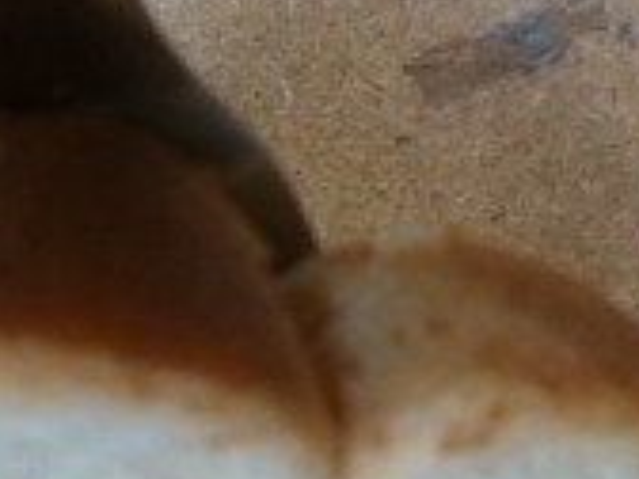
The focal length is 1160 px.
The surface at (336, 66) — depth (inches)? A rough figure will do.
9
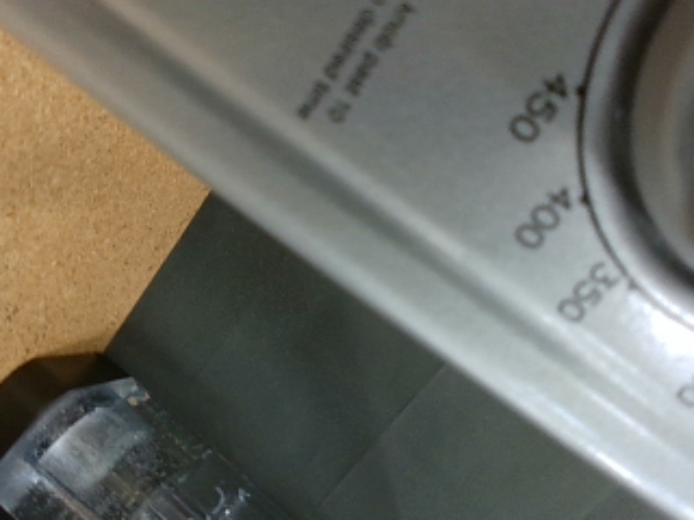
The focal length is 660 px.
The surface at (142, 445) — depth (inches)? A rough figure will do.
17
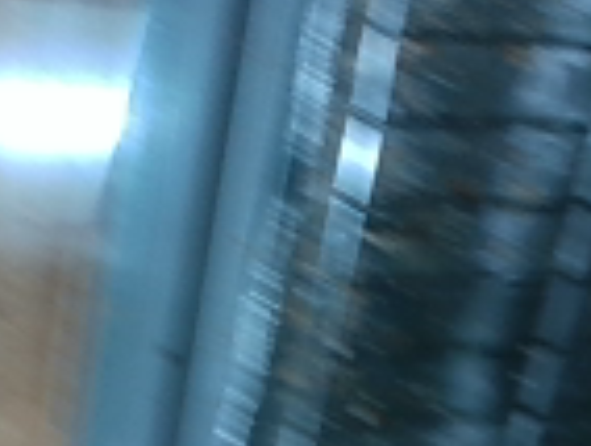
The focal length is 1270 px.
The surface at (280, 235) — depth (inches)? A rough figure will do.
13
